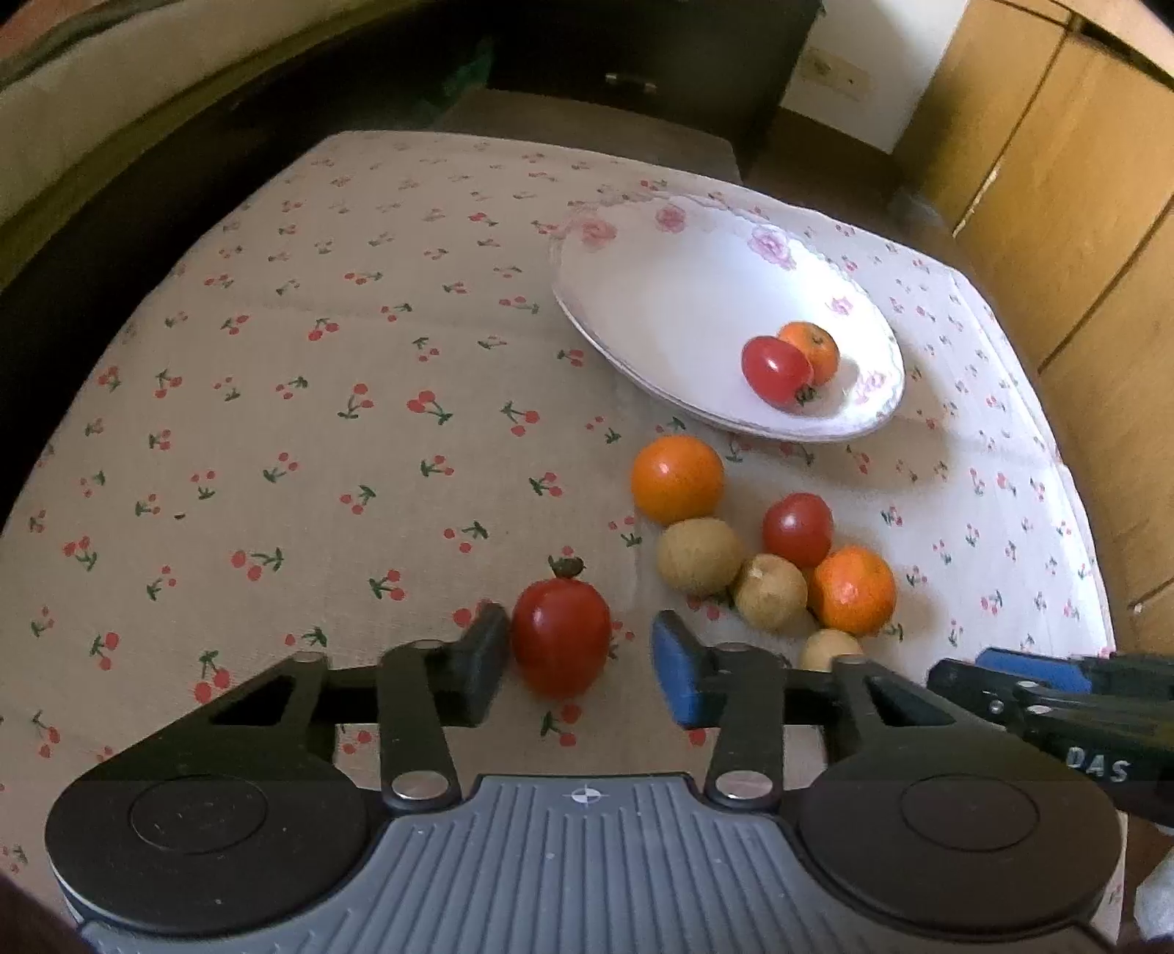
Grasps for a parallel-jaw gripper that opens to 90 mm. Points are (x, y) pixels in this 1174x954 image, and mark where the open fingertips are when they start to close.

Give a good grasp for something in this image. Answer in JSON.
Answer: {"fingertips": [[593, 524], [810, 579]]}

